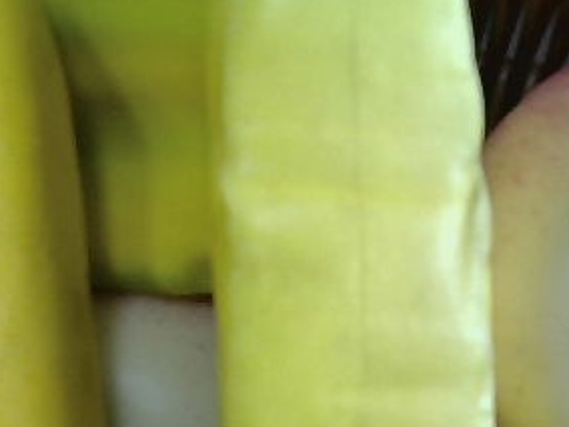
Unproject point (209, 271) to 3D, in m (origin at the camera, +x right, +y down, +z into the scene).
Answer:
(-0.012, 0.009, 0.149)

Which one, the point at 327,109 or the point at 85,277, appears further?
the point at 85,277

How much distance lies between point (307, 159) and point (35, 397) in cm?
4.8

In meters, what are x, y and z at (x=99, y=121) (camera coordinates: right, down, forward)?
(-0.028, -0.014, 0.145)

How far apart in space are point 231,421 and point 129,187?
0.05m

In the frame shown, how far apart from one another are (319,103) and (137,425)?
6.5cm

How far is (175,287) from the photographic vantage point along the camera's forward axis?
5.97 inches

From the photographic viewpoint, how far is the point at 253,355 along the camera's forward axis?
10.6cm

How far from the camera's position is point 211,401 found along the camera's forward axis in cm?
14.7

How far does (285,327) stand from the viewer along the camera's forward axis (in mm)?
106

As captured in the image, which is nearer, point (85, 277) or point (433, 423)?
point (433, 423)

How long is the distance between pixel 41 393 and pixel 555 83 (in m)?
0.09

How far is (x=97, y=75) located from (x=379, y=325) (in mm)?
64

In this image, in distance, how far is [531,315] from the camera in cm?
12.3

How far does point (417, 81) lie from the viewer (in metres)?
0.11

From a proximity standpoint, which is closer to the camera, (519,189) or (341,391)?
(341,391)

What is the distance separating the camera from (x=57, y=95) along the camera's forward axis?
0.14m

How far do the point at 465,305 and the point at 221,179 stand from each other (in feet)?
0.10

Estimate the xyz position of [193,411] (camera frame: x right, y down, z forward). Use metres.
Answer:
(-0.014, 0.031, 0.146)

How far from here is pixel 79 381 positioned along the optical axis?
0.13 metres

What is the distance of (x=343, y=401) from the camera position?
106 mm
